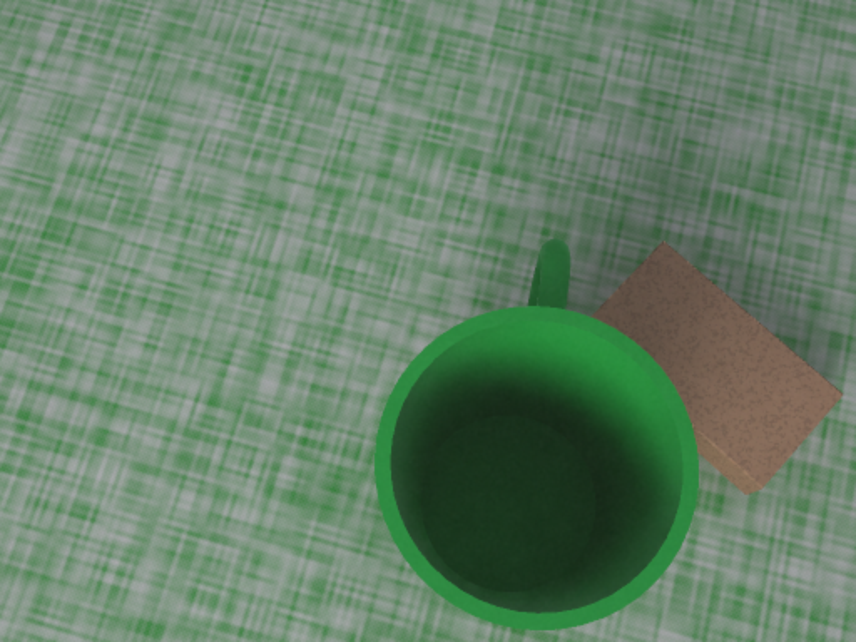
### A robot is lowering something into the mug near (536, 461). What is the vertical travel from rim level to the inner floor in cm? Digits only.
11.5

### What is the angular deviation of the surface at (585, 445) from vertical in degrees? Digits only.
5

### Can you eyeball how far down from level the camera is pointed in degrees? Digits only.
74

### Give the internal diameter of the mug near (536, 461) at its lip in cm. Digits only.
9.0

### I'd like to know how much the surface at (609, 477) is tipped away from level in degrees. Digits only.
85

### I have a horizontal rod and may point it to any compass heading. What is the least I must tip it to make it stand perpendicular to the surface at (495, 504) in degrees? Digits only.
90

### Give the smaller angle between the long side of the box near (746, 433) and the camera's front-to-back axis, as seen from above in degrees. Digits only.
46

